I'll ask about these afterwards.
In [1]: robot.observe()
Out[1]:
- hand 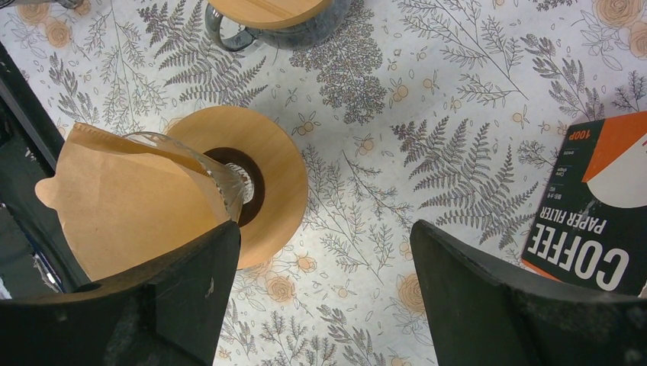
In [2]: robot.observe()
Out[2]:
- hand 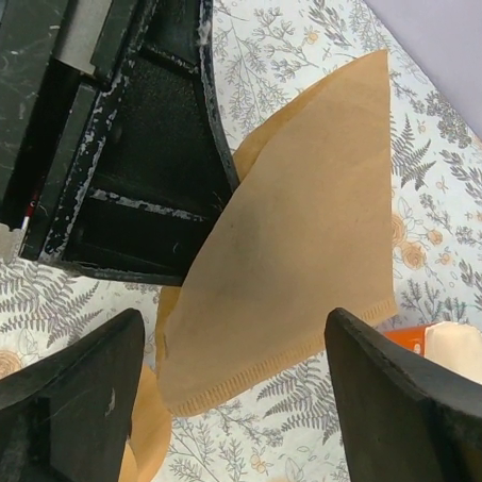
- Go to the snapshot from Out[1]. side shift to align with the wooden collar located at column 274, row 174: left by 4 centimetres
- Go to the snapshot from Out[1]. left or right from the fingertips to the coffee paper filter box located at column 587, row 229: right
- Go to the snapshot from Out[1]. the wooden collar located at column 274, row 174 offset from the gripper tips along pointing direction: 8 centimetres
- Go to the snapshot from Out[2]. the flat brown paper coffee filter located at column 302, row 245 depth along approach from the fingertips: 3 centimetres
